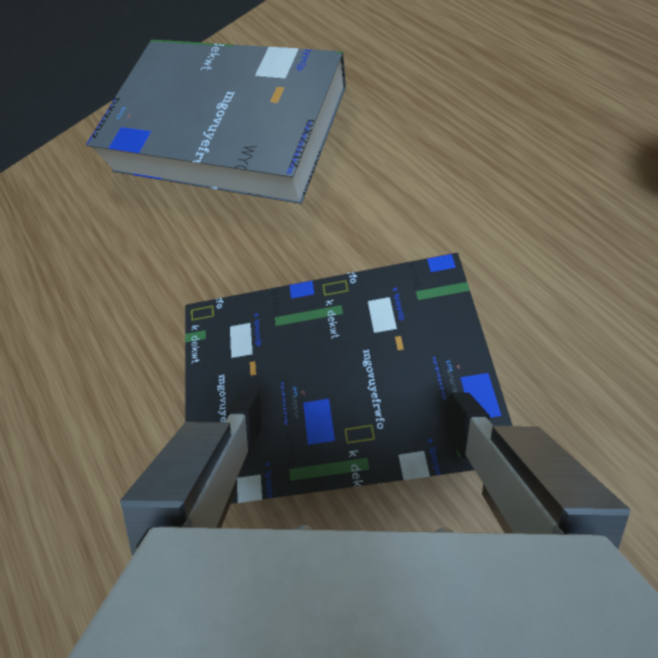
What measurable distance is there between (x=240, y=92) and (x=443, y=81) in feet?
0.552

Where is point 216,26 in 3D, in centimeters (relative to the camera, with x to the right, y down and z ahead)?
(-54.2, -146.1, 151.8)

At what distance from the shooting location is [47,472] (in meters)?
0.206

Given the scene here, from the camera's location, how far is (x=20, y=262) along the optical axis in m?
0.264

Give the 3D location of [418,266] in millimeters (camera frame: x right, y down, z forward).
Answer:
(56, -39, 195)

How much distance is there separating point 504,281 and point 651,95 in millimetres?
191

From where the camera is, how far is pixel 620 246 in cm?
20.2

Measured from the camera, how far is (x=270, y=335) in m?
0.194

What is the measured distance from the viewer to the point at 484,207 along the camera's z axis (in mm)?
223

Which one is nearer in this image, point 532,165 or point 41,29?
point 532,165

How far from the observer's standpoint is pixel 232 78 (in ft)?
0.843

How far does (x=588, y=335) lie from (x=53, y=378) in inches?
14.08

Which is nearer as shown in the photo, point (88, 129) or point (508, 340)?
point (508, 340)

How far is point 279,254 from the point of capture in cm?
23.4

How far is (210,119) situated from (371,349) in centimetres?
22.0

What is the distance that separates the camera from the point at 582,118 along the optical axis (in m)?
0.235

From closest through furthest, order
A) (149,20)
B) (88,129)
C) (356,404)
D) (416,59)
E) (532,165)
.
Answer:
(356,404)
(532,165)
(416,59)
(88,129)
(149,20)
